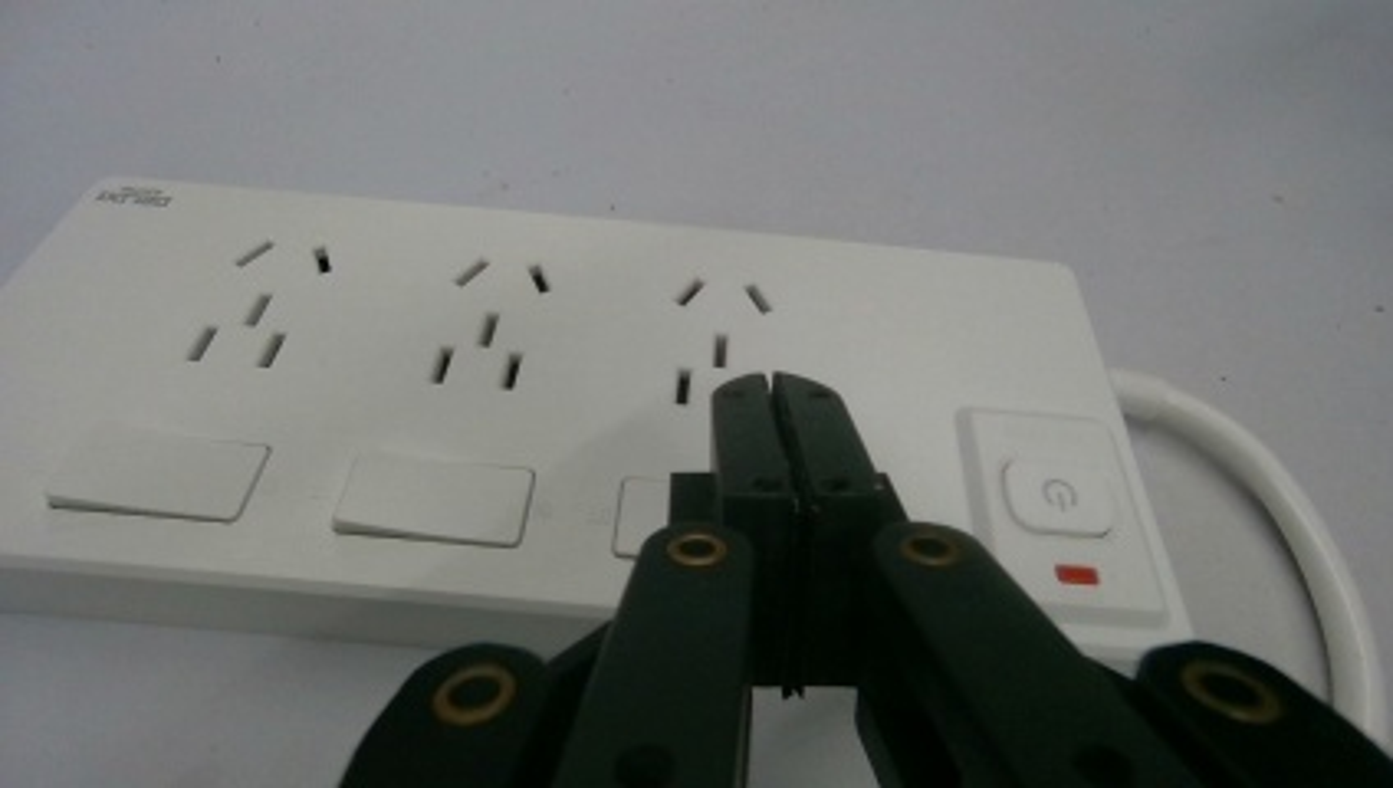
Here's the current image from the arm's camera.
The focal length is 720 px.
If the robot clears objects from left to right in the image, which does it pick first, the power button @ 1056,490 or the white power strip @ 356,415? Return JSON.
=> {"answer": "the white power strip"}
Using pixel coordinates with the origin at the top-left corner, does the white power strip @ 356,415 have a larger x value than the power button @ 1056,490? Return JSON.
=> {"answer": "no"}
